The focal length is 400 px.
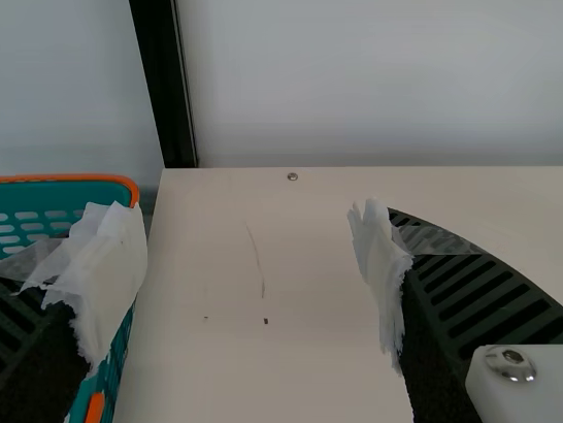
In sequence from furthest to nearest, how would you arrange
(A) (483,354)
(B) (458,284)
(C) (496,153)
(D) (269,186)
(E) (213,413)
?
(C) (496,153), (D) (269,186), (E) (213,413), (B) (458,284), (A) (483,354)

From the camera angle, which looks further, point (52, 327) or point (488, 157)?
point (488, 157)

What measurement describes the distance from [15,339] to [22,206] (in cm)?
46.1

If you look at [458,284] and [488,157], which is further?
[488,157]

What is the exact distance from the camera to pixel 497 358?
0.07 m

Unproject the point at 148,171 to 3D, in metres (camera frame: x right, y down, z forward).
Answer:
(-0.199, -0.060, 0.604)

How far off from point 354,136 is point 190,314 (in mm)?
338

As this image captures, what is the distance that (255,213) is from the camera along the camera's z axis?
0.49 metres

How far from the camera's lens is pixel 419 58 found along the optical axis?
50.5 cm

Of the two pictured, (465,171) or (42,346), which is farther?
(465,171)

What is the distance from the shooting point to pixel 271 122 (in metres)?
0.56

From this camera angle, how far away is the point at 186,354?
369 millimetres

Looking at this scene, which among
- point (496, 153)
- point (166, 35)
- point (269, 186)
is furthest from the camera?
point (496, 153)

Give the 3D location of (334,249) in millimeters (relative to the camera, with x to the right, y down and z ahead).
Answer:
(60, 43, 458)

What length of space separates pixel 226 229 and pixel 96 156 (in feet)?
0.83

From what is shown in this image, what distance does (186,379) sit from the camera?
1.161 ft

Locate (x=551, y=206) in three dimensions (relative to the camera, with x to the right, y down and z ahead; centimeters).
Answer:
(35.1, -0.6, 52.0)

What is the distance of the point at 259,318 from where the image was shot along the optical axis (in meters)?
0.40

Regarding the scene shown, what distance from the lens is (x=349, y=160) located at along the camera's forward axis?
23.72 inches

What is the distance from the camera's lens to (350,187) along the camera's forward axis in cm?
52.7

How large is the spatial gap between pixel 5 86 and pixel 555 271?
69.7cm

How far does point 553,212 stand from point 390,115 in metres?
0.24

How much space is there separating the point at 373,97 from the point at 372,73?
0.03 meters
